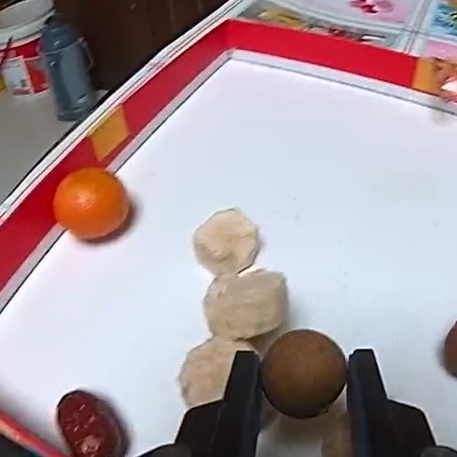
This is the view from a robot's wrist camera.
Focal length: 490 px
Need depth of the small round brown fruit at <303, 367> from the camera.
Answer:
4.2 in
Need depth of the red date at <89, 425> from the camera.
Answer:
5.4 in
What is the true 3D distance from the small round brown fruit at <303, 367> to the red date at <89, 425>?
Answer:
3.1 in
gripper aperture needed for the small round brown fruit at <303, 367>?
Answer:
0.8 in
